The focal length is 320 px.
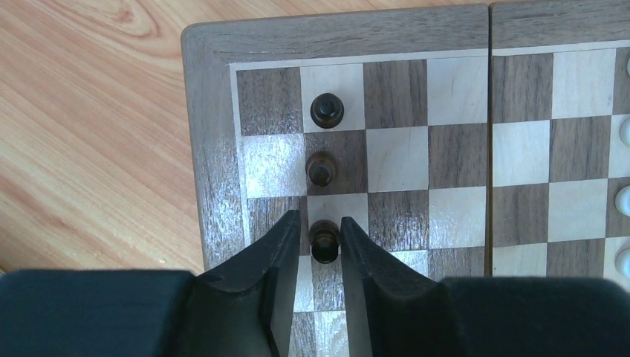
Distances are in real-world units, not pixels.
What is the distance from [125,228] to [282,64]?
0.133m

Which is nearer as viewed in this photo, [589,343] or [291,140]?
[589,343]

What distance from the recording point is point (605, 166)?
0.156 metres

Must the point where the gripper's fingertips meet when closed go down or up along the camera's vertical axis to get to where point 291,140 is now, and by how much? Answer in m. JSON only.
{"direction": "up", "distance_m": 0.038}

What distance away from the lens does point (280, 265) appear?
3.46 inches

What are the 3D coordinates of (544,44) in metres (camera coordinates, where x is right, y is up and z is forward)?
(0.104, 0.064, 0.147)

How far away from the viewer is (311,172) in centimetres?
13.5

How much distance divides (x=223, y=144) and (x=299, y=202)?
0.151 ft

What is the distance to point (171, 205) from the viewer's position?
0.185 m

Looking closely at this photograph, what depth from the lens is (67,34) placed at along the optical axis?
0.563 ft

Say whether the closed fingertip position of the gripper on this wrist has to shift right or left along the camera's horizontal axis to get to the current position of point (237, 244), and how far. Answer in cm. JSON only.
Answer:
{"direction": "left", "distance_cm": 4.2}

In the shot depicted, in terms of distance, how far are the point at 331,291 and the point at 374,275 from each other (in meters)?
0.094

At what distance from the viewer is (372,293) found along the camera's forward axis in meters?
0.063

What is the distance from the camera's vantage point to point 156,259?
0.189 meters

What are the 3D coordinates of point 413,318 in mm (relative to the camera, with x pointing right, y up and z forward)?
(13, -19, 45)

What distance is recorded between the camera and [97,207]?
18.5cm

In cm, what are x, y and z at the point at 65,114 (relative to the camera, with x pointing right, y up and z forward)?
(-14.3, 3.8, 17.7)

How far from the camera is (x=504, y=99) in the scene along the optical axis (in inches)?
5.93

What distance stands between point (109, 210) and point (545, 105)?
23.9 cm

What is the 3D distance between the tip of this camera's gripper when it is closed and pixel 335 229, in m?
0.011

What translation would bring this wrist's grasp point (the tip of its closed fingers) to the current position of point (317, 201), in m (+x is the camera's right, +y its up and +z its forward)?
(-0.001, 0.009, 0.009)

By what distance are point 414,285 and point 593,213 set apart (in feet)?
0.473

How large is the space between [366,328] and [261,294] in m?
0.023

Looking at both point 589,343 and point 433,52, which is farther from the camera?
point 433,52

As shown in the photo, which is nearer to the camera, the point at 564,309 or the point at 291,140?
the point at 564,309
